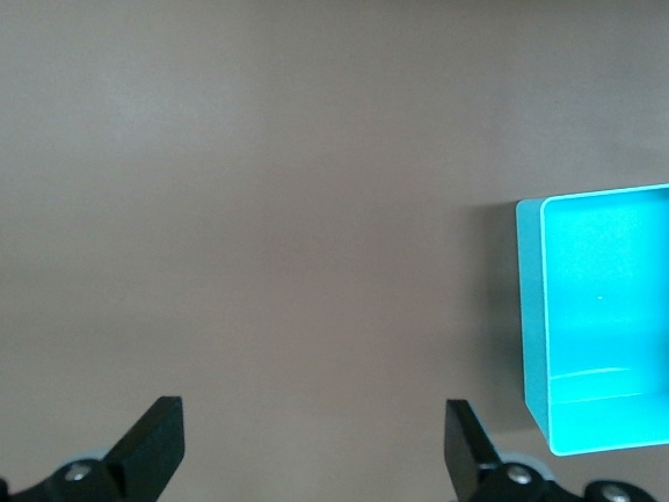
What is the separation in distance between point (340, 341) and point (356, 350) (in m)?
0.027

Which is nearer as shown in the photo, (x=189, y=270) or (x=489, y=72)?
(x=489, y=72)

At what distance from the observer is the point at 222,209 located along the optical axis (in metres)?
0.603

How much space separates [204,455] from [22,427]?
26.5 cm

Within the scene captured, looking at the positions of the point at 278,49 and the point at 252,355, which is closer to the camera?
the point at 278,49

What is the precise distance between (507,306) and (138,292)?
511mm

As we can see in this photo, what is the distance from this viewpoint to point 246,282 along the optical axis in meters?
0.619

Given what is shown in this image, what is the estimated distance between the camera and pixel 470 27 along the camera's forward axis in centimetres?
55.8

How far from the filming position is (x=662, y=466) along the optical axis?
654 mm

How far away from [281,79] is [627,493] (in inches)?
22.36

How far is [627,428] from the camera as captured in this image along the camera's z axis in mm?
567

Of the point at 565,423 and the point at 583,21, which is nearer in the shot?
the point at 583,21

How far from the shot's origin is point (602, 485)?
0.099m

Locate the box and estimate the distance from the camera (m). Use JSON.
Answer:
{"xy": [531, 313], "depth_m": 0.577}

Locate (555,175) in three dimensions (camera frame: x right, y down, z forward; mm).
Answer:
(296, -101, 587)

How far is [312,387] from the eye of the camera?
64.3 centimetres

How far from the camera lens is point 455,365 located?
634mm

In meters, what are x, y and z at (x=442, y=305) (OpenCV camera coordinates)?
(0.150, 0.076, 0.619)
